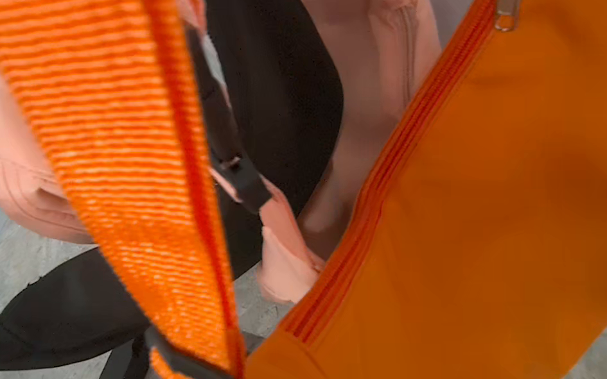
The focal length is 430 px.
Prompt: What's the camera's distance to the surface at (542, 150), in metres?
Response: Approximately 0.211 m.

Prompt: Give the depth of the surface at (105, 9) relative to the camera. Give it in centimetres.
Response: Approximately 5.2 cm.

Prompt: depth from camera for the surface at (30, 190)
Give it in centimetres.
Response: Approximately 18.5 cm.

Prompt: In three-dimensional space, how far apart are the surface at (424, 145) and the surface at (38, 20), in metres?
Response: Approximately 0.193 m.

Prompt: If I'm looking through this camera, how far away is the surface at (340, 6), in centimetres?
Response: Approximately 25.6 cm.

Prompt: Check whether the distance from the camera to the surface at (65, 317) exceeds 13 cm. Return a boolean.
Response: True

